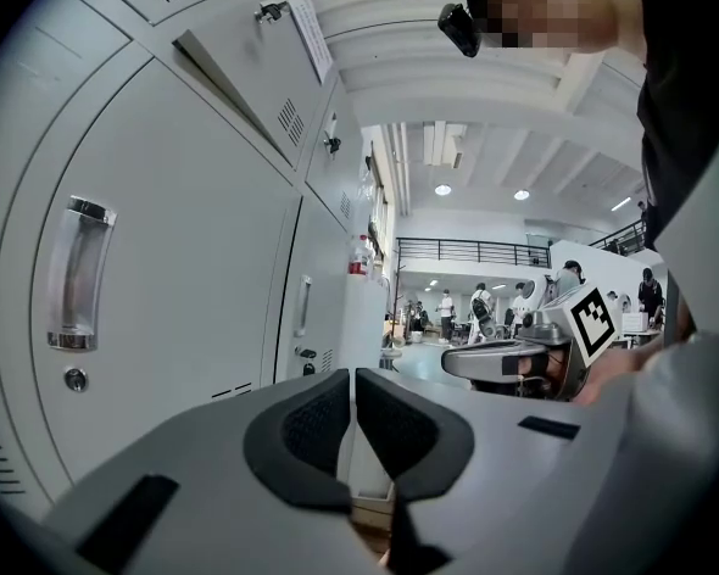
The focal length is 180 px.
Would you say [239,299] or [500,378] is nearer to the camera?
[500,378]

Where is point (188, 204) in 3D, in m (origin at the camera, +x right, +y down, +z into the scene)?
(-0.159, -0.078, 0.122)

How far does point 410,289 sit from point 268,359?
18.709 ft

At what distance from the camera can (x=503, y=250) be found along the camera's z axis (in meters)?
4.849

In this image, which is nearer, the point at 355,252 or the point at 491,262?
the point at 355,252

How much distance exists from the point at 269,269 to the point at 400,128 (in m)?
4.580

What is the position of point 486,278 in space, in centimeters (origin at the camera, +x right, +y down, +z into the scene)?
(385.3, -26.0, 499.7)

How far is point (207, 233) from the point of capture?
0.148m

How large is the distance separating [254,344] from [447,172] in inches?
226.91

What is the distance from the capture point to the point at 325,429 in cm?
7.7

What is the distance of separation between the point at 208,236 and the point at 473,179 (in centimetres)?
601.7

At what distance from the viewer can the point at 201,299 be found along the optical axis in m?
0.150

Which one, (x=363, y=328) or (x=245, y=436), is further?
(x=363, y=328)

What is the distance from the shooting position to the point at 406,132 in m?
3.328

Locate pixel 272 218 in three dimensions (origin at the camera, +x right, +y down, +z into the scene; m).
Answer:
(-0.124, -0.099, 0.237)

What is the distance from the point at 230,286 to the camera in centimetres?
18.5

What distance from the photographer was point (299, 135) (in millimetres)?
257

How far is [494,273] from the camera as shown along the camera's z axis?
4.868 meters

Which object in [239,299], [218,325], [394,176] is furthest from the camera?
[394,176]

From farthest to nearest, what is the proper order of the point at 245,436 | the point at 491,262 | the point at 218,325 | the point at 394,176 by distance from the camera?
1. the point at 491,262
2. the point at 394,176
3. the point at 218,325
4. the point at 245,436

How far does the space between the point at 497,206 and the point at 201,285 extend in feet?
21.742

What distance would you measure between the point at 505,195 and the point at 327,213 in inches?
250.53

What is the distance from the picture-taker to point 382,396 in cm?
8.3
